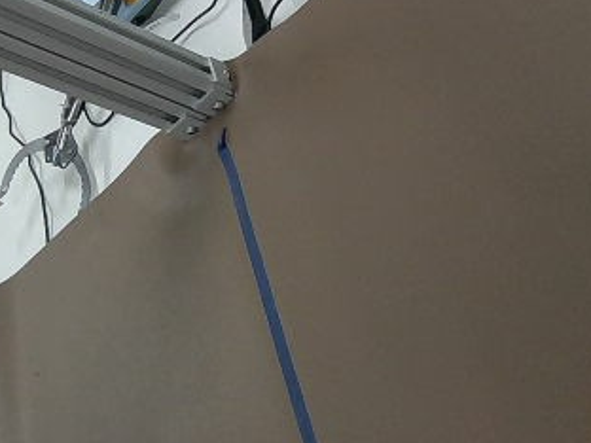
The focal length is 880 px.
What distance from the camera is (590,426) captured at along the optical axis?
44.1 centimetres

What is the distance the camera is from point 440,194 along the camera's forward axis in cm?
52.5

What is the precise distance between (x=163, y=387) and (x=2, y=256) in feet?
1.691

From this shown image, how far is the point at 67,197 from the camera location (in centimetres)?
100.8

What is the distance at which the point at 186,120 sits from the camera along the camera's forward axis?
0.670 metres

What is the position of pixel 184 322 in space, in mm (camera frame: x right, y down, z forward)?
(-83, 75, 655)

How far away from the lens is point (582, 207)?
46.5 centimetres

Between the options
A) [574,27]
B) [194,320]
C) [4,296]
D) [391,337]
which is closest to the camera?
[574,27]

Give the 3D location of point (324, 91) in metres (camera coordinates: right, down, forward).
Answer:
(0.020, -0.090, 0.605)

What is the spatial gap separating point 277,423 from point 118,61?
10.45 inches

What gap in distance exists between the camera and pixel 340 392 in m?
0.544

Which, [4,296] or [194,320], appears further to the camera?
[4,296]

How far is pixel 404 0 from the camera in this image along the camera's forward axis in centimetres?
57.5

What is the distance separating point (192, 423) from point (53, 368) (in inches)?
7.60

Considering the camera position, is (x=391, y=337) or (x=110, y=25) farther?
(x=110, y=25)

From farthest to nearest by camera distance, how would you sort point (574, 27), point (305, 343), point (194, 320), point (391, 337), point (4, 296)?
point (4, 296) > point (194, 320) > point (305, 343) > point (391, 337) > point (574, 27)

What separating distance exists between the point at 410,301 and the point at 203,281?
7.23 inches

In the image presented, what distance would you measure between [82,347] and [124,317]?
61 mm

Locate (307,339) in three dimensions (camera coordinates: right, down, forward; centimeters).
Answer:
(0.7, 7.5, 57.0)

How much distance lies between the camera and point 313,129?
23.83 inches

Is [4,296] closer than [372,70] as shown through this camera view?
No

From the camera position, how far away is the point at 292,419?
0.565 meters
